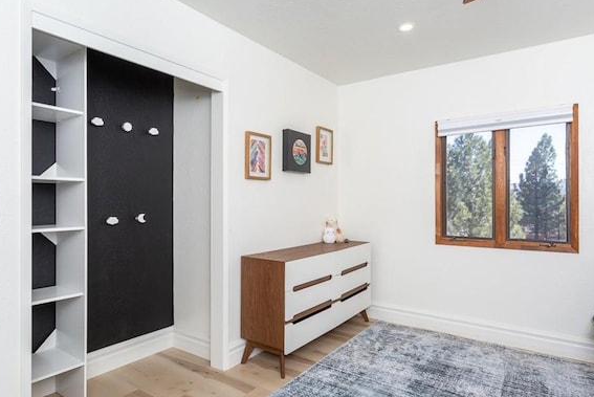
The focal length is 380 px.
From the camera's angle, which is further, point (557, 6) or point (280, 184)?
point (280, 184)

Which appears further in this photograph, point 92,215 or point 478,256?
point 478,256

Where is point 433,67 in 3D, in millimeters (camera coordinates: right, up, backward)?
(1275, 1228, -3620)

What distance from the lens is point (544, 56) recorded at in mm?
3130

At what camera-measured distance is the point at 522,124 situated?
3202mm

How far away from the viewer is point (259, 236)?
3.06 meters

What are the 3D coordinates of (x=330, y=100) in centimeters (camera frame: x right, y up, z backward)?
(35, 104, -405)

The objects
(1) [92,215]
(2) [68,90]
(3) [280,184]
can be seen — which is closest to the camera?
(2) [68,90]

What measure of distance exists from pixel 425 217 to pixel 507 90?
128 centimetres

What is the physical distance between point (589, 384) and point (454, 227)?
1475mm

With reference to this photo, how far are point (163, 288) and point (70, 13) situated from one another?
208 centimetres

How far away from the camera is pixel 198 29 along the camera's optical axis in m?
2.55

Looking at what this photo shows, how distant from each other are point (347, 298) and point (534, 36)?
2.55 m

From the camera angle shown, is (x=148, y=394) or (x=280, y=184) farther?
(x=280, y=184)

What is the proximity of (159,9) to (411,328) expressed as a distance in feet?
10.9

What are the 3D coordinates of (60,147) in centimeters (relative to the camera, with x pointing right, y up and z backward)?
(-143, 31, -226)

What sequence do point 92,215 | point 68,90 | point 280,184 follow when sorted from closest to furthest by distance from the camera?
point 68,90 < point 92,215 < point 280,184

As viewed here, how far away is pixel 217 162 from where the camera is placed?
2.76 metres

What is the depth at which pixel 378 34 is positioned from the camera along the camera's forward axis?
289 centimetres

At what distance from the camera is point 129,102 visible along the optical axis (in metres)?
2.79

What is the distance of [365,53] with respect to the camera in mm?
3283

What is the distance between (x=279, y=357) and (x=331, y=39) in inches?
98.0

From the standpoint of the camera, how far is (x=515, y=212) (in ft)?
10.8
